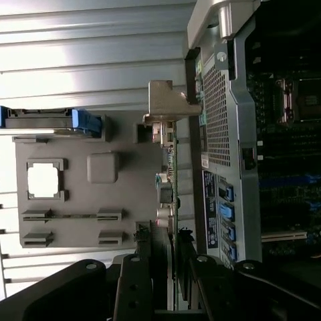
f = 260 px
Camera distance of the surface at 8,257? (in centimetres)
~40.1 centimetres

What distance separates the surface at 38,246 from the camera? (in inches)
~14.5 inches

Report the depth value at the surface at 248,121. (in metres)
~0.237 metres

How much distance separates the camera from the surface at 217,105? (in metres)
~0.296 metres

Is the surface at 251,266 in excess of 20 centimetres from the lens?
no

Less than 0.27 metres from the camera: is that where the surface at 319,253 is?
no

